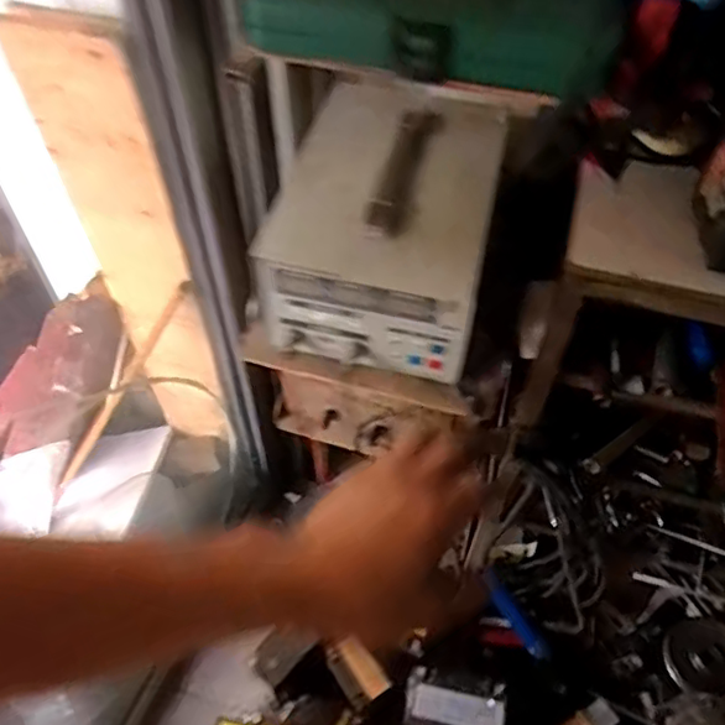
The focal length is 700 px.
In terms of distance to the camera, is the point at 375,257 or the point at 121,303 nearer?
the point at 375,257

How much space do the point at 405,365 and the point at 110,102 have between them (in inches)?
16.84

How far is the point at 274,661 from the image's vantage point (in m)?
1.054

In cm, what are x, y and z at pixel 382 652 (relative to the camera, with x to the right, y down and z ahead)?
(3.2, 45.2, 108.6)

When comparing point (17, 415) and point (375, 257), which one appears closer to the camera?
point (375, 257)

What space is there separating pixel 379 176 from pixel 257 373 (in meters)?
0.594

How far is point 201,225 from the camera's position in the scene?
3.022 feet

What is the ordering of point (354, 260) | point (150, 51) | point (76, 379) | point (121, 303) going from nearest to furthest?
point (354, 260), point (150, 51), point (121, 303), point (76, 379)

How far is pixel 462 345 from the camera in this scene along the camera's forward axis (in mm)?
659

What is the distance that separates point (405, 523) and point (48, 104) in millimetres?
664

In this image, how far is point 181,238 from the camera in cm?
92.1

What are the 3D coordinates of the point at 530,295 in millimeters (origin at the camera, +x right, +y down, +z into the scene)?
(192, -77, 799)

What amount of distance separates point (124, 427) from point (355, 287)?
0.968 meters

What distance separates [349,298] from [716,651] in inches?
40.94

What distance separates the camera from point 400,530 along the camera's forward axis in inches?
15.35

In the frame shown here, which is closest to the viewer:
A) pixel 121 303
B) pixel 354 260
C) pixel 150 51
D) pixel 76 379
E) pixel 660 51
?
pixel 660 51

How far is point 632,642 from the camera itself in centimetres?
128.8

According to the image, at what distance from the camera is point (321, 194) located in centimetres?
65.8

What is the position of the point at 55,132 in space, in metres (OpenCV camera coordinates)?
(-0.362, -0.270, 0.821)

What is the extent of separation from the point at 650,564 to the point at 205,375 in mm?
763

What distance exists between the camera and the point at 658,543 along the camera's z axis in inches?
41.47

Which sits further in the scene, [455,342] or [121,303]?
[121,303]

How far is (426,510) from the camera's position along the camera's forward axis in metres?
0.396
